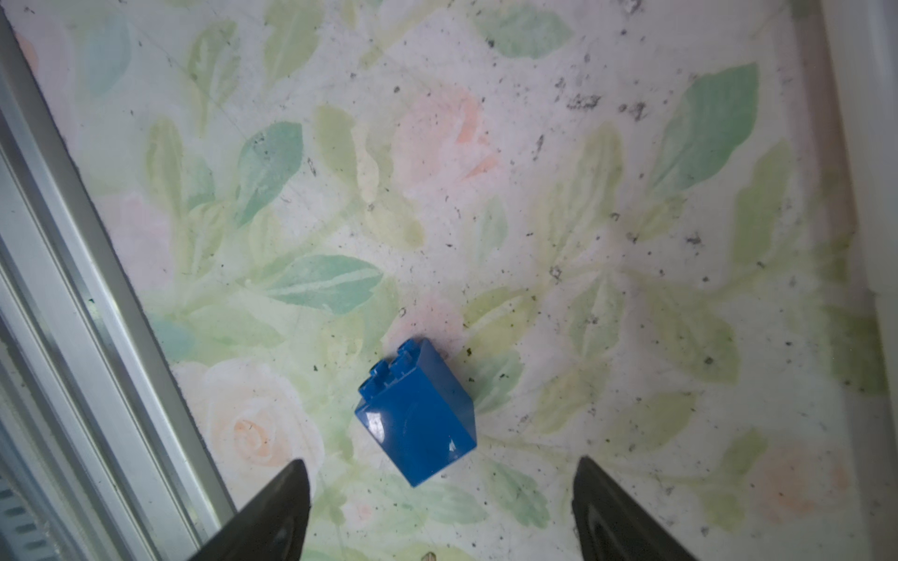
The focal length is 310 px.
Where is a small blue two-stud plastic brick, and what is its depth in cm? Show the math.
Pixel: (416, 406)
Edges: (380, 360), (452, 461)
Size in the image = sqrt((452 - 380)**2 + (461 - 360)**2) = 124 px
Real size ~ 4.8 cm
Depth = focal length * real size / size in the image = 310 * 4.8 / 124 = 12.0 cm
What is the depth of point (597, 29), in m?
0.119
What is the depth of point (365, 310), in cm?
14.5
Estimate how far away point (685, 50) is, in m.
0.119
